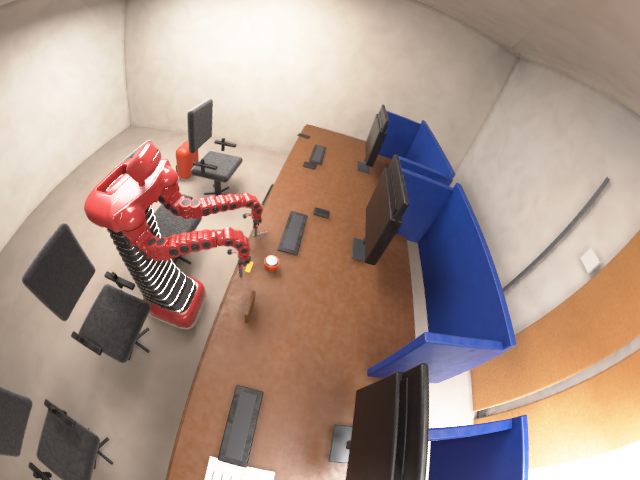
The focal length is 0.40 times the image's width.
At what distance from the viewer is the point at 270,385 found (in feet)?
3.981

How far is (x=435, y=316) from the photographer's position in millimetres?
1672

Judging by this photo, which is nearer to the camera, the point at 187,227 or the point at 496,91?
the point at 187,227

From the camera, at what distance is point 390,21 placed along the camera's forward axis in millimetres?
2412

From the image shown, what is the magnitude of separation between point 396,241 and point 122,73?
17.555 ft

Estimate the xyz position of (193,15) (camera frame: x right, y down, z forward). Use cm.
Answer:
(-189.1, -335.6, 246.0)

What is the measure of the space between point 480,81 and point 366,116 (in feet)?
6.108

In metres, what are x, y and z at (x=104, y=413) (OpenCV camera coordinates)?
(-1.757, 1.414, 1.216)

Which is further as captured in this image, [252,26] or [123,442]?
[252,26]

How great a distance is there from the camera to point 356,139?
345.2 cm

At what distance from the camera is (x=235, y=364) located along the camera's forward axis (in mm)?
1241

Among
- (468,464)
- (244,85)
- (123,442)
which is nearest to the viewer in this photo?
(468,464)

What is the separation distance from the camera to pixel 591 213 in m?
1.283

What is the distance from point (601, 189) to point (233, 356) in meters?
2.971

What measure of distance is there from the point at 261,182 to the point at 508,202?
3.269m

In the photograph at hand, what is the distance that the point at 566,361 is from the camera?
1.163m

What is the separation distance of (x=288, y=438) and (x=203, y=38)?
469.1cm

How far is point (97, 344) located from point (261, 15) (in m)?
4.108

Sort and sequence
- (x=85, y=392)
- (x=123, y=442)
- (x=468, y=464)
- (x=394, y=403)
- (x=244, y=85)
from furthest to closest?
(x=244, y=85) → (x=85, y=392) → (x=123, y=442) → (x=468, y=464) → (x=394, y=403)

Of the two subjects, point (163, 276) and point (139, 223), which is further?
point (163, 276)

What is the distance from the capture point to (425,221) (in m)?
2.116

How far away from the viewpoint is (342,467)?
0.971 metres

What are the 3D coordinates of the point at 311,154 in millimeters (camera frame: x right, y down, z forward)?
(-96, -971, 2809)
